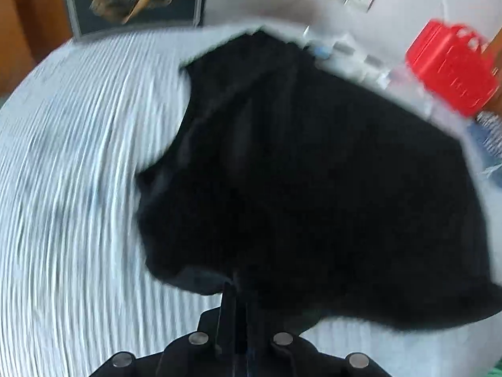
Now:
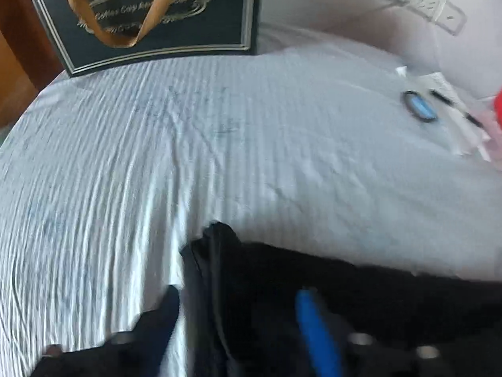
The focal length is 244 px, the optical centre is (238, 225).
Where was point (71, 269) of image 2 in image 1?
[81, 126]
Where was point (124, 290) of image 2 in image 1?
[118, 127]
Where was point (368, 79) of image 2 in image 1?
[281, 35]
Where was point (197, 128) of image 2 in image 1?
[166, 58]
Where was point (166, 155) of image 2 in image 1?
[147, 70]
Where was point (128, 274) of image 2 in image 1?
[122, 119]
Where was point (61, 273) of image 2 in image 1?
[72, 131]
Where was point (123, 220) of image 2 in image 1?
[120, 97]
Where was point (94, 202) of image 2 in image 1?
[100, 94]
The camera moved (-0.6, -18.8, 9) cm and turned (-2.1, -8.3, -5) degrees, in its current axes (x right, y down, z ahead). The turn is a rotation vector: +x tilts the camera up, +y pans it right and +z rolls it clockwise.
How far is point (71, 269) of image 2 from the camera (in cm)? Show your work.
In image 1: (81, 126)
Lens distortion: too large to triangulate
Depth ≈ 17.3 cm
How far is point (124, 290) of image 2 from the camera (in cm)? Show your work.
In image 1: (118, 127)
Lens distortion: too large to triangulate
Depth ≈ 17.1 cm
